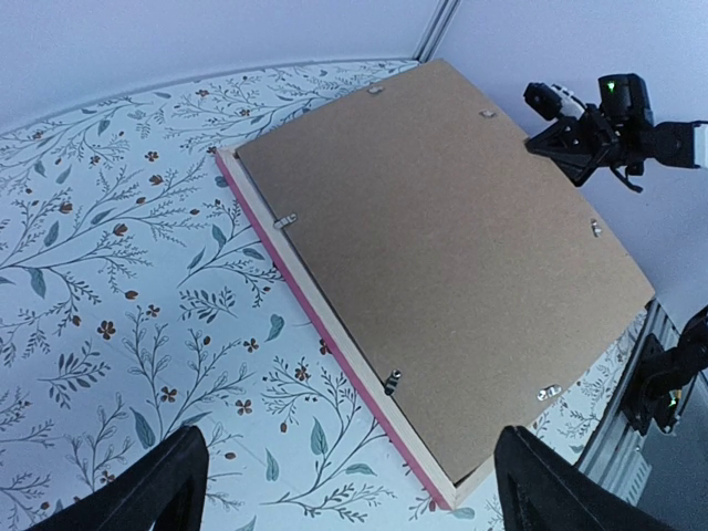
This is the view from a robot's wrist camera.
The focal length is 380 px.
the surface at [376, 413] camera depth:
30 centimetres.
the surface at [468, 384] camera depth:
30 centimetres.
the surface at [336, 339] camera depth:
32 centimetres.
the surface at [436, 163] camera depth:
38 centimetres.
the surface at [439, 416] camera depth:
30 centimetres.
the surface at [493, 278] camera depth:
34 centimetres.
